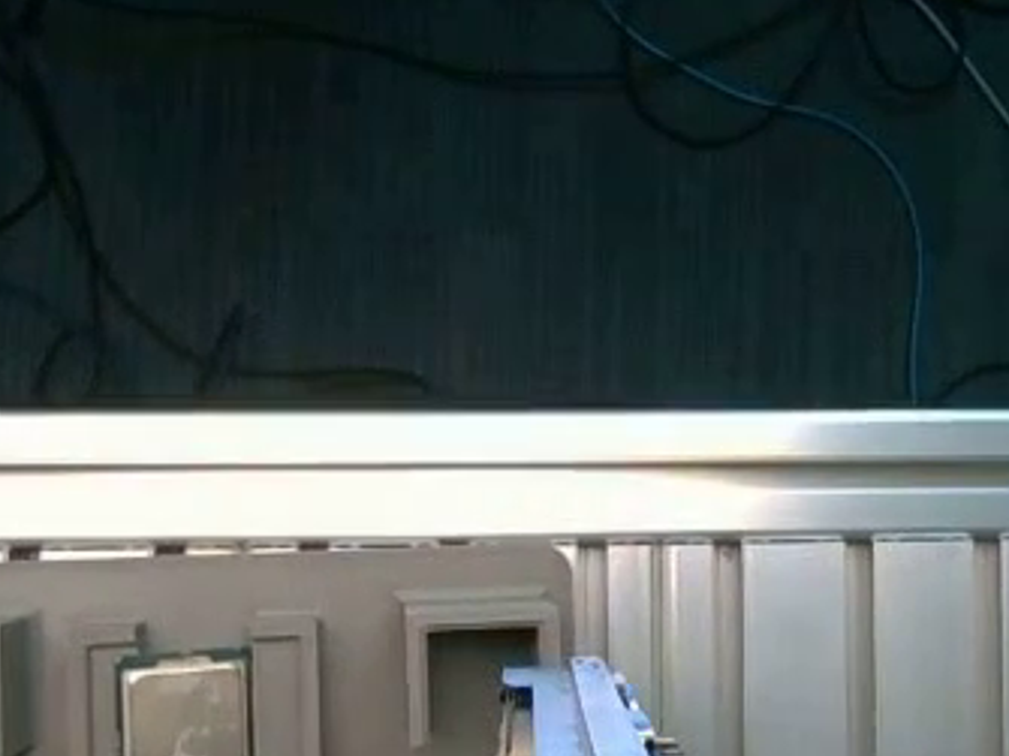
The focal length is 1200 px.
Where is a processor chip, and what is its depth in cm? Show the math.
Location: (185, 700)
Endpoints: (123, 725), (249, 722)
Apparent size = sqrt((249 - 123)**2 + (725 - 722)**2) = 126 px
Physical size ~ 3.3 cm
Distance from the camera = focal length * physical size / apparent size = 1200 * 3.3 / 126 = 31.4 cm
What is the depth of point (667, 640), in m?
0.35
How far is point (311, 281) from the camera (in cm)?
115.0
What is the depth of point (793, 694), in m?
0.35
